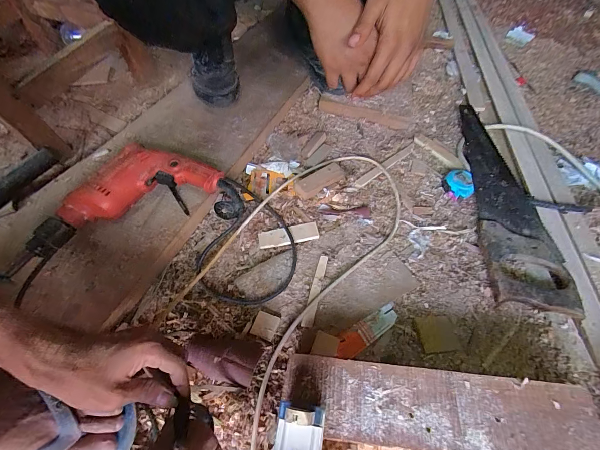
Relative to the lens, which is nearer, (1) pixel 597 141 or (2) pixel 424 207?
(2) pixel 424 207

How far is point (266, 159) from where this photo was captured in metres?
0.644

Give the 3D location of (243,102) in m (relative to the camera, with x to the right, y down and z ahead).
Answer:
(-0.136, -0.297, 0.718)

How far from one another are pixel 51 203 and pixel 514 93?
3.710 ft

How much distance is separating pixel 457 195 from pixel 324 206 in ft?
0.897

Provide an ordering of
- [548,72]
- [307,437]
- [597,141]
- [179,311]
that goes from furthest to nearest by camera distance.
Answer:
1. [548,72]
2. [597,141]
3. [179,311]
4. [307,437]

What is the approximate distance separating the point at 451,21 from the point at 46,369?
1.360 meters

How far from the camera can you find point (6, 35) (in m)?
0.851

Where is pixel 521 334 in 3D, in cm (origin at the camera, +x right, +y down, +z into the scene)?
(34.1, 16.9, 45.6)

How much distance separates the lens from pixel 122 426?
34.7 centimetres

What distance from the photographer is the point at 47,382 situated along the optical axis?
253mm

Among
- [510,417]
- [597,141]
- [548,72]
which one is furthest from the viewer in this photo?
[548,72]

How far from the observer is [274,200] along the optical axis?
584mm

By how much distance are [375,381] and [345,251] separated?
0.724ft

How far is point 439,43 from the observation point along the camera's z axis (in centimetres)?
95.9

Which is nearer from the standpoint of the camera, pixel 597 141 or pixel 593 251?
pixel 593 251

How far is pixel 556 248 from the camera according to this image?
0.509m

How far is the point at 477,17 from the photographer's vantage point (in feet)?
3.405

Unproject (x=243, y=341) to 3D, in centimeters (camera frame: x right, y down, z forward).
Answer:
(-8.0, 16.6, 42.2)

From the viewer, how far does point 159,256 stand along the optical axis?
0.470 m

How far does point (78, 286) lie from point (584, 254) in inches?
32.43

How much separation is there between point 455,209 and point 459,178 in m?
0.067

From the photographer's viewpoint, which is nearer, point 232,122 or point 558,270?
point 558,270
